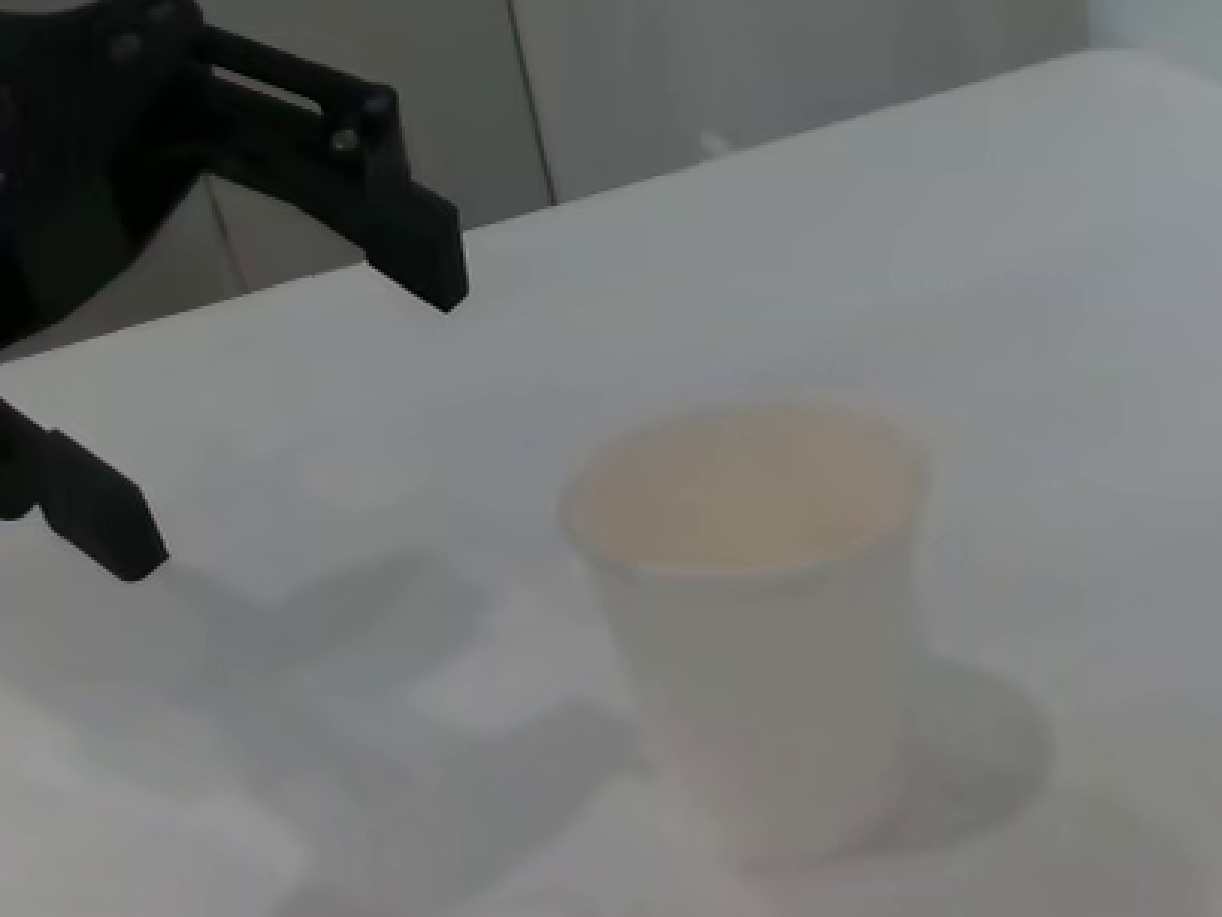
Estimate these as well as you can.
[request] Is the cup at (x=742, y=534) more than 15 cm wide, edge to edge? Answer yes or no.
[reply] No
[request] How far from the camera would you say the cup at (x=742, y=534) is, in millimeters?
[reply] 392 mm
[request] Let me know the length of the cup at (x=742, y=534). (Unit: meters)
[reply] 0.098 m
